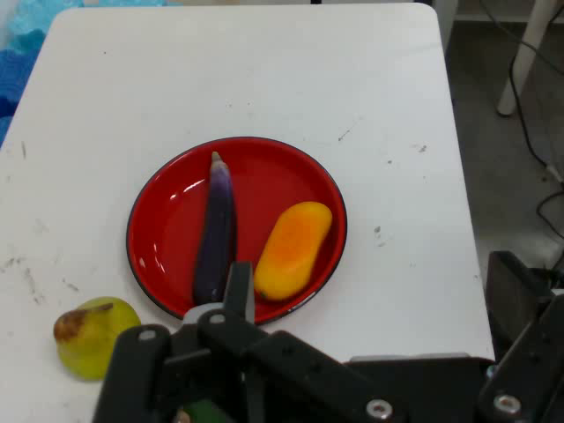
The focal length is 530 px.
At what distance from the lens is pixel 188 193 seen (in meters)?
0.625

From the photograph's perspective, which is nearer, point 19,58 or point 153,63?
point 153,63

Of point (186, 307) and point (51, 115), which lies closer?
point (186, 307)

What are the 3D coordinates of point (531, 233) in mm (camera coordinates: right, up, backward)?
(633, -57, -1367)

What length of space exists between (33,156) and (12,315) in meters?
0.213

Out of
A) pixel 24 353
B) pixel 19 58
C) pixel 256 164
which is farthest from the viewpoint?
pixel 19 58

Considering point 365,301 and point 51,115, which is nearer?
point 365,301

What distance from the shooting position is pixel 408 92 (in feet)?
2.316

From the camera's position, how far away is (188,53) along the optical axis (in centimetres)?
76.7

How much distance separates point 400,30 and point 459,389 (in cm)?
74.5

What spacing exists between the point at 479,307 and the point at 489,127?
1.162 m

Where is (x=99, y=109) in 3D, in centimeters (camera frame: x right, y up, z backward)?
(-24.2, 13.4, -70.8)

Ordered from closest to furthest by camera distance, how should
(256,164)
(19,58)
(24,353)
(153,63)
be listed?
(24,353), (256,164), (153,63), (19,58)

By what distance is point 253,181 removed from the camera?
0.633m

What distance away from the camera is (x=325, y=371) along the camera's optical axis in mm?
106

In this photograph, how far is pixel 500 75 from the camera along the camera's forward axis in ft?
5.552

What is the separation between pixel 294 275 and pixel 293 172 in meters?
0.146

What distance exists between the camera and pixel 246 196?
62.2 cm

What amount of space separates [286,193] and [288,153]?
4.6 centimetres

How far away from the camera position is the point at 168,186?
0.613 metres

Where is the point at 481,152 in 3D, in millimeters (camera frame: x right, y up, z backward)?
(562, 167, -1515)

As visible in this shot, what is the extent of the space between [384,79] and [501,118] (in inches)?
39.61

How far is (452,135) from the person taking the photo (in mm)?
663
